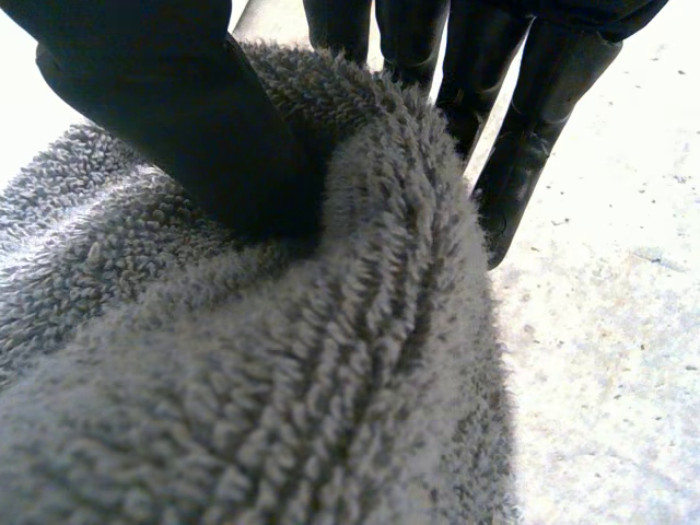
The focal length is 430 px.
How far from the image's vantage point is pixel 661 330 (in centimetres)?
57.7

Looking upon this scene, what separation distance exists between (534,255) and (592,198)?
11.8 centimetres

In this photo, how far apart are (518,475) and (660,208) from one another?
426 millimetres

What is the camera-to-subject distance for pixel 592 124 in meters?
0.652

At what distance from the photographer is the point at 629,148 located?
62.9 cm

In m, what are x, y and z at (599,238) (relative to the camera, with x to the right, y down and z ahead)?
(0.369, -0.029, 0.621)

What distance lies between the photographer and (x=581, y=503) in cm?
57.3

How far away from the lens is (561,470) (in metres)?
0.587

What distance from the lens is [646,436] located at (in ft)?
1.843

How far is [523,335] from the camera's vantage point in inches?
24.94

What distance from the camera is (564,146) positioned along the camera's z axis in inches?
26.07

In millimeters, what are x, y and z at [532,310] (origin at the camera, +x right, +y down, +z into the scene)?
(275, 76, 635)

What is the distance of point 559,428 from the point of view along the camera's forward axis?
59.7 centimetres

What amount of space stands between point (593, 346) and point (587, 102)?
14.65 inches

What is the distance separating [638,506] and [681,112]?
0.546m

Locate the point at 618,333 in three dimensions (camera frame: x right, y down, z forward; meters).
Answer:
(0.378, 0.103, 0.593)

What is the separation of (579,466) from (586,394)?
97mm

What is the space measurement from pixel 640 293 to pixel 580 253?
93 mm
